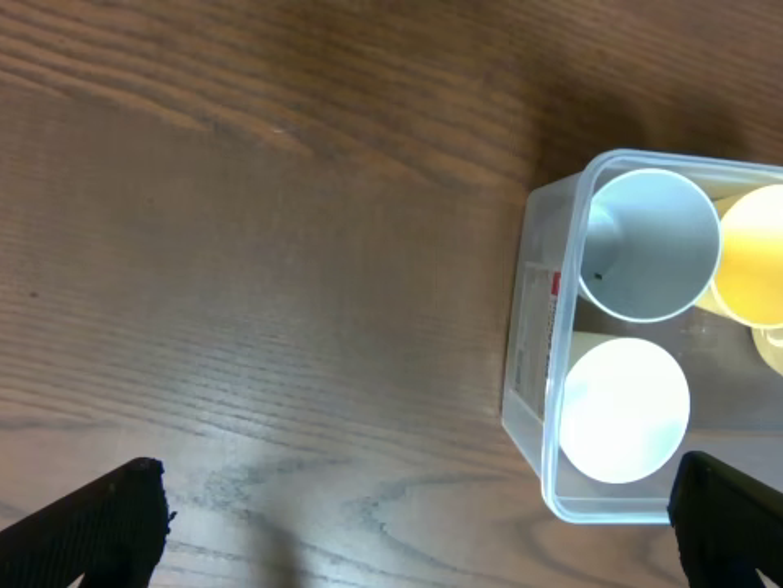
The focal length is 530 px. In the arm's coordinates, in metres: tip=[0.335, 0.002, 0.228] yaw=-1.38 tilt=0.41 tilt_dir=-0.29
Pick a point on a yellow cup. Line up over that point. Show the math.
Yellow cup: pixel (780, 229)
Going straight down, the gripper lands at: (332, 311)
Gap right in the image ≈ 0.245 m
Gap up in the image ≈ 0.052 m
Image right, in the arm's axes = (cos(yaw), sin(yaw)) = (cos(-1.38), sin(-1.38)) = (0.190, -0.982)
Image up, in the arm's axes = (-sin(yaw), cos(yaw)) = (0.982, 0.190)
Move = gap right × image right + gap up × image up = 0.245 × (0.190, -0.982) + 0.052 × (0.982, 0.190) = (0.098, -0.231) m
Target = tip + move = (0.335, 0.002) + (0.098, -0.231) = (0.433, -0.229) m
Length of the move = √(0.098² + (-0.231)²) = 0.251 m
Lined up already (within 0.02 m)? 0.251 ≥ 0.02, so no
